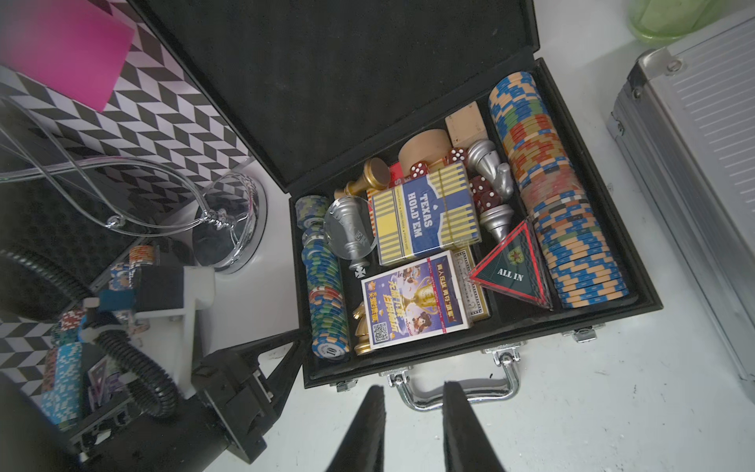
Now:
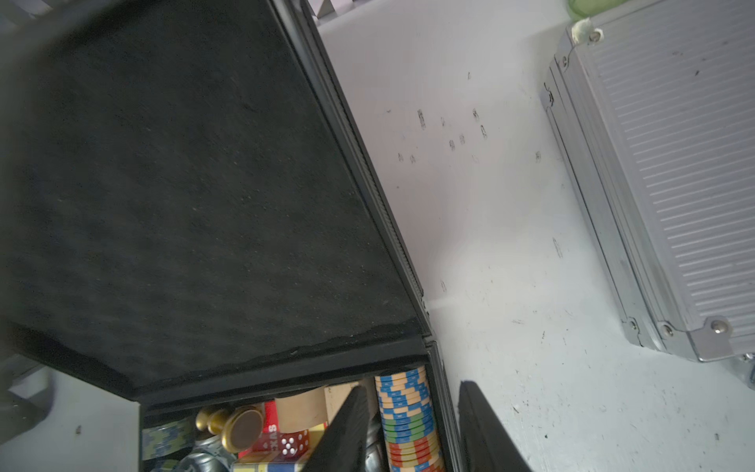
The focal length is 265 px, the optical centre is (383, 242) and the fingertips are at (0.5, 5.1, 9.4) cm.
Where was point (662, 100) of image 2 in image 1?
out of view
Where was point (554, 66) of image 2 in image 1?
[623, 97]
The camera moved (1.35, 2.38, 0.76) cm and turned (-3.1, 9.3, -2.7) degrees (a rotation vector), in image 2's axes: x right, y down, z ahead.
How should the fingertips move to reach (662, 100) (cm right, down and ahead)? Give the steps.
In image 1: out of view, so can't triangulate
Estimated depth ≈ 14.9 cm
Right of the camera ≈ 15.7 cm
Down from the camera ≈ -7.5 cm
Offset = (right, down, depth) − fingertips = (15.7, -7.5, 14.9) − (0.5, 5.1, 9.4) = (15.2, -12.6, 5.5) cm
Between the fingers? no
